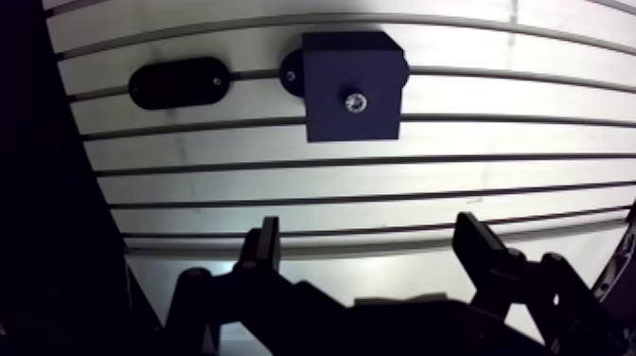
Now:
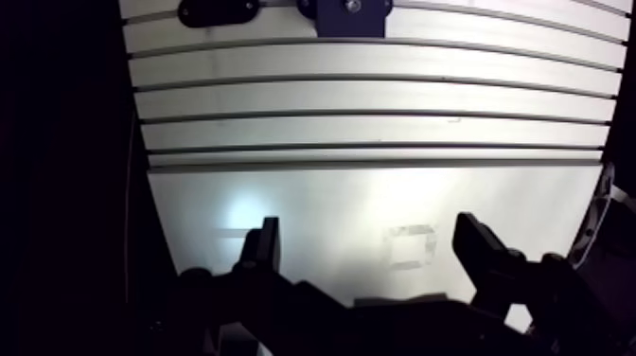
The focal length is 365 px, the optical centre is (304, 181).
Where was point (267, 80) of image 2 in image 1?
[248, 167]
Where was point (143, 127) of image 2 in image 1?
[113, 211]
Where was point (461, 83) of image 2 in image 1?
[485, 160]
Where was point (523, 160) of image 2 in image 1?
[545, 230]
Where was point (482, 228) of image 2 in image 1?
on the gripper
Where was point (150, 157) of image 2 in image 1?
[127, 240]
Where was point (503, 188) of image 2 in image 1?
hidden
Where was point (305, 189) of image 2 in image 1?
[300, 274]
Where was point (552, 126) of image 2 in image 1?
[581, 193]
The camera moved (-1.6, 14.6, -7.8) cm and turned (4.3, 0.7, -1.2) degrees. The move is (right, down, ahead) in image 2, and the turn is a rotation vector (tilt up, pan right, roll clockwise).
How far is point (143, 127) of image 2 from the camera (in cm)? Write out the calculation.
In image 1: (113, 211)
Lens distortion: too large to triangulate
Estimated depth ~ 49.5 cm
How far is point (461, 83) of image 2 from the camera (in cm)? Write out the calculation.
In image 1: (485, 160)
Lens distortion: too large to triangulate
Estimated depth ~ 46.1 cm
